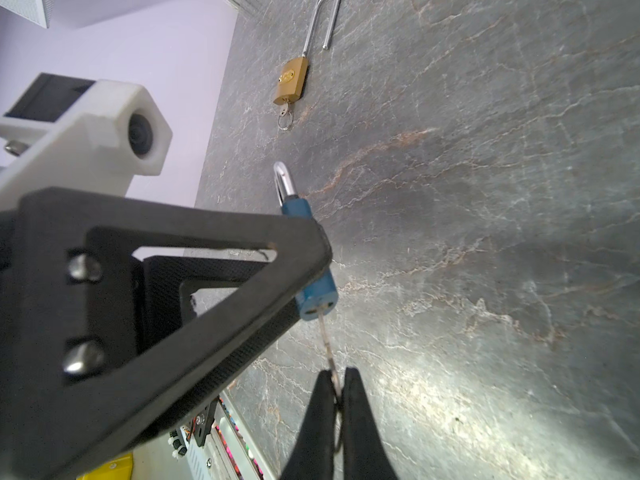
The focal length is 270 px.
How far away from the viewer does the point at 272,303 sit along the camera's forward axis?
7.9 cm

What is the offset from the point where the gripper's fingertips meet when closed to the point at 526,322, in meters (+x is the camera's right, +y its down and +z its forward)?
(0.097, -0.010, 0.032)

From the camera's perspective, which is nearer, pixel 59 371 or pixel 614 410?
pixel 59 371

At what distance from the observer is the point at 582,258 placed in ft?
0.376

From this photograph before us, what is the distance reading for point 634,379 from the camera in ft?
0.323

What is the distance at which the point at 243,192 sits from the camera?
17.07 inches

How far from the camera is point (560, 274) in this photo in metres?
0.120

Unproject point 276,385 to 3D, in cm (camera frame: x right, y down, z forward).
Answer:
(-4.3, 13.8, 28.2)

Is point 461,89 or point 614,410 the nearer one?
point 614,410

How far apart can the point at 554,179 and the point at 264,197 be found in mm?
314

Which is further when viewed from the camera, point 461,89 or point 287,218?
point 461,89

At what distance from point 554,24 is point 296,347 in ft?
0.941

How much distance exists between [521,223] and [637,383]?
2.87 inches

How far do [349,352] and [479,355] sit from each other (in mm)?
97

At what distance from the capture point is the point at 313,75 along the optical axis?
0.324 meters

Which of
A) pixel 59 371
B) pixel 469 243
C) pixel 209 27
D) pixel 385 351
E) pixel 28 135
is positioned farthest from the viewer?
pixel 209 27

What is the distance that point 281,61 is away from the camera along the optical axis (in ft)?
1.327

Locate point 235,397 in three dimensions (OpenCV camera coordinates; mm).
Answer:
(-103, 181, 345)

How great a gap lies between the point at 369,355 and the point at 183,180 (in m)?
0.622

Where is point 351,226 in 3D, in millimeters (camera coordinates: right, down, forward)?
(28, -11, 232)

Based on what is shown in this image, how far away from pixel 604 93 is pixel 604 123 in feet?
0.046

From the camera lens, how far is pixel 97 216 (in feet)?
0.254

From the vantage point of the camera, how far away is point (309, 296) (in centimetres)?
9.1

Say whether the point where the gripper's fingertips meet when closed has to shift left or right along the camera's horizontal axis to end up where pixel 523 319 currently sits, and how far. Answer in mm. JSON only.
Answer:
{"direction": "right", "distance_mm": 96}

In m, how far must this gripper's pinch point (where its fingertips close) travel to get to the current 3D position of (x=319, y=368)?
0.151

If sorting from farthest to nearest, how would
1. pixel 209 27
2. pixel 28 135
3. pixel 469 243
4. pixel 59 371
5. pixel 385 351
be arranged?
pixel 209 27 → pixel 385 351 → pixel 469 243 → pixel 28 135 → pixel 59 371

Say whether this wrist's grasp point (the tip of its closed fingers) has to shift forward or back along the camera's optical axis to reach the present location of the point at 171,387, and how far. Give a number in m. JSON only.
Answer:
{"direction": "back", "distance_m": 0.028}
